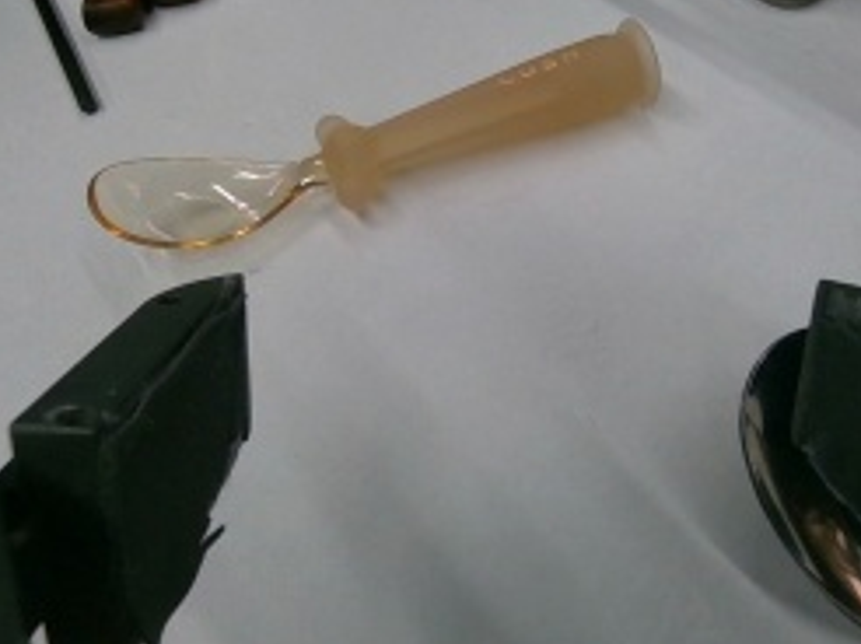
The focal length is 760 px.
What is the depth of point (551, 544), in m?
0.12
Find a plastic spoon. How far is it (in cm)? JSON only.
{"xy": [173, 201], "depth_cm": 18.0}
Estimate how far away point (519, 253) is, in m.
0.16
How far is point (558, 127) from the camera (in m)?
0.18
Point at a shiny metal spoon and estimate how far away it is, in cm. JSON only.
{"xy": [810, 519], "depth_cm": 10.6}
